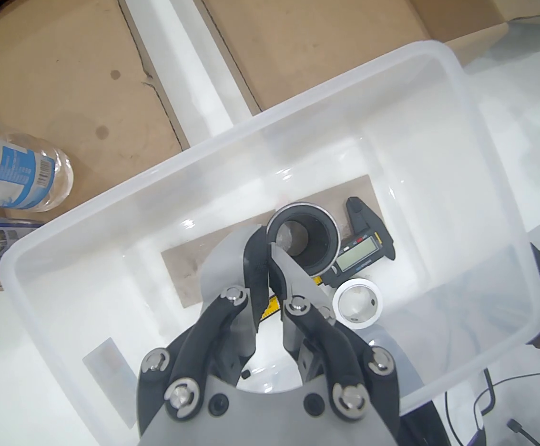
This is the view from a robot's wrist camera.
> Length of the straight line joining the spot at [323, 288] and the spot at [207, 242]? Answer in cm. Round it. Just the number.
12
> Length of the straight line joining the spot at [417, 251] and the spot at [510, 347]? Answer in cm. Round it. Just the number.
11
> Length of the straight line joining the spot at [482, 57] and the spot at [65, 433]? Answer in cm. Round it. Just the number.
61
